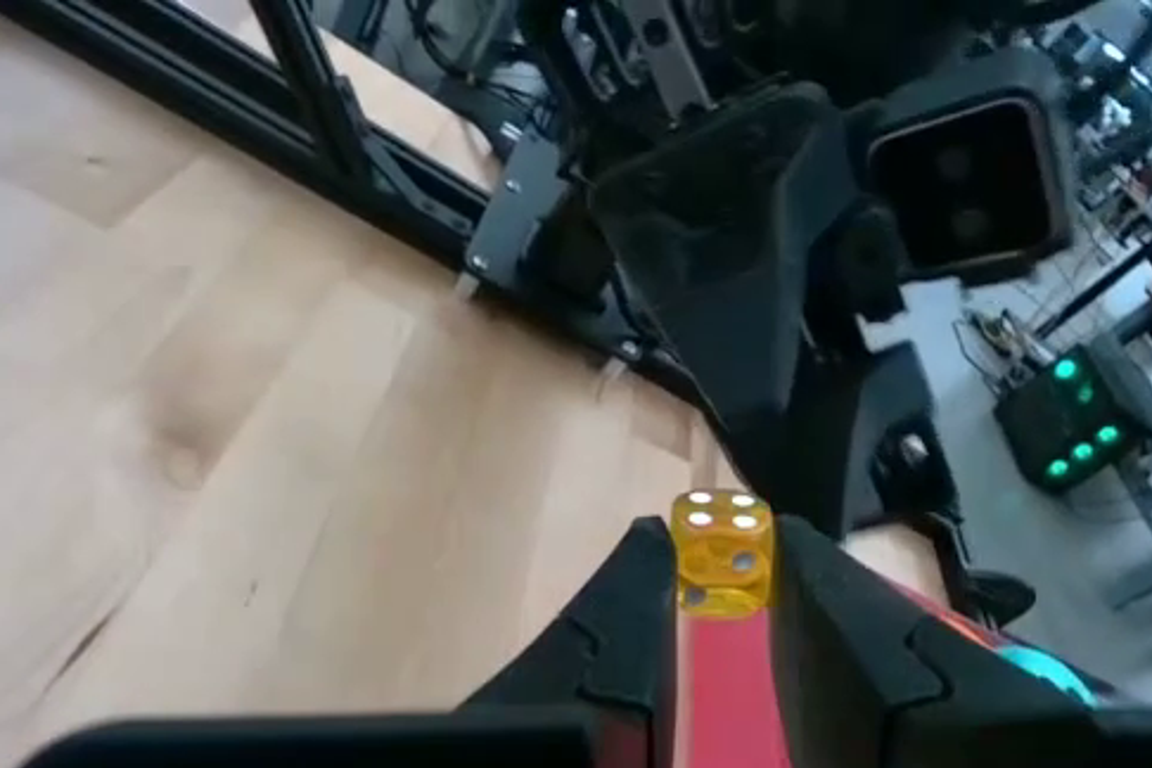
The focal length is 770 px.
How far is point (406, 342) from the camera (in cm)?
41.6
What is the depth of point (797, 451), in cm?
17.3
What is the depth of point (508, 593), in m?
0.353
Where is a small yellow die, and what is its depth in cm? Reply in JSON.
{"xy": [721, 520], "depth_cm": 10.3}
